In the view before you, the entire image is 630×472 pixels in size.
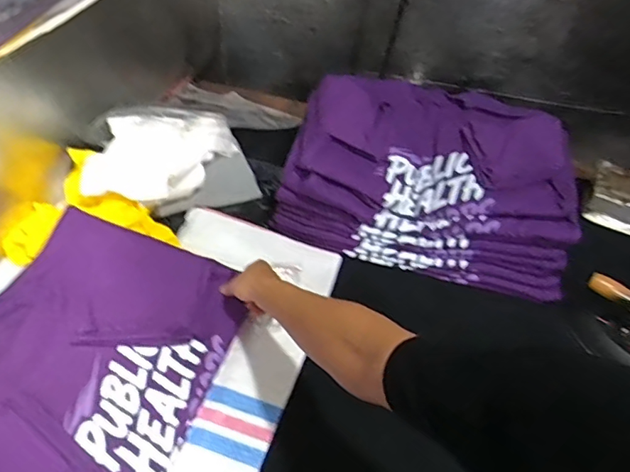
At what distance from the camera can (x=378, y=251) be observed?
0.975 metres

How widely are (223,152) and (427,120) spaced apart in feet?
1.382

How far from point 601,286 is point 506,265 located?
0.512ft

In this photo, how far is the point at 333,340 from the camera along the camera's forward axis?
21.90 inches

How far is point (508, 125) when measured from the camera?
103.1cm

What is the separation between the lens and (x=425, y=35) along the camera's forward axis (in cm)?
144.5

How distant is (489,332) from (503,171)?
1.009 ft

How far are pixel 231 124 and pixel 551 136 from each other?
637 millimetres

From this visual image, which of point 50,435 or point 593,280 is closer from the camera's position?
point 50,435

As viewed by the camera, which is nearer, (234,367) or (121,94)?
(234,367)

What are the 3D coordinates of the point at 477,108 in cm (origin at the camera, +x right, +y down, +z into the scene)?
(33.9, -26.5, 106.0)

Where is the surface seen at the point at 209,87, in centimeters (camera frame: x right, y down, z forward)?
(-28.9, -40.5, 137.4)

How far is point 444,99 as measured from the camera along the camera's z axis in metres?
1.074

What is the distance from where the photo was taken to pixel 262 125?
3.781ft

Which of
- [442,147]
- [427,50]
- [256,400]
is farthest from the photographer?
[427,50]

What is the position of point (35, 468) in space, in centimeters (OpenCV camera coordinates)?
(-34.6, 28.8, 62.6)

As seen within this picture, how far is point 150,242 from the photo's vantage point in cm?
87.1

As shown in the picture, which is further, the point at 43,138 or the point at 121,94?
the point at 121,94

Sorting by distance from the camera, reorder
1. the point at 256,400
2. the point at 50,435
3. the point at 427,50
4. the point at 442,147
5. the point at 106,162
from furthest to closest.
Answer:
the point at 427,50
the point at 442,147
the point at 106,162
the point at 256,400
the point at 50,435

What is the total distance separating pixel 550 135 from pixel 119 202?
820 mm

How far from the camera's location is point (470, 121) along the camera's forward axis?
103.0cm

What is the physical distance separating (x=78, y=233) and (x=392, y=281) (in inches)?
22.90

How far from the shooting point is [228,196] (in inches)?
39.78
